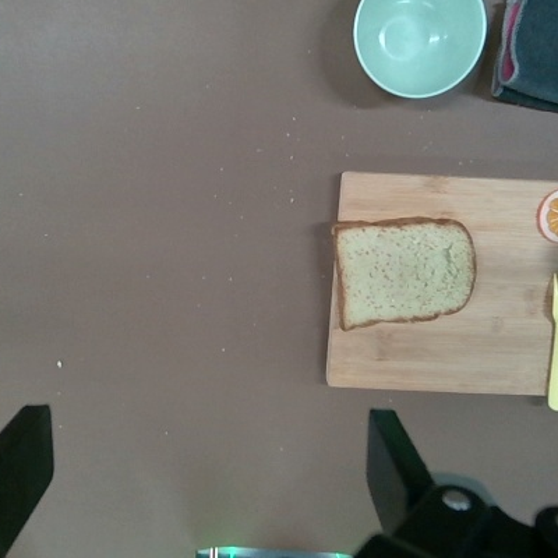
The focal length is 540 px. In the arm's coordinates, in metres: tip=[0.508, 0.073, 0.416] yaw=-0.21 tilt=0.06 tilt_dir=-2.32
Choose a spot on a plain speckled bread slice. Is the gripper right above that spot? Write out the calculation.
Plain speckled bread slice: pixel (406, 271)
Going straight down, the gripper lands at: (248, 215)
Error right in the image ≈ 0.162 m
Error up in the image ≈ -0.054 m
Image right, in the arm's axes = (cos(yaw), sin(yaw)) = (cos(-0.21), sin(-0.21)) = (0.978, -0.208)
Image up, in the arm's axes = (-sin(yaw), cos(yaw)) = (0.208, 0.978)
Move = error right * image right + error up * image up = 0.162 * (0.978, -0.208) + (-0.054) * (0.208, 0.978) = (0.147, -0.087) m
New position = tip + move = (0.508, 0.073) + (0.147, -0.087) = (0.655, -0.014) m
Length of the move = sqrt(0.147^2 + (-0.087)^2) = 0.171 m
Lined up (within 0.02 m)? 0.171 >= 0.02, so no
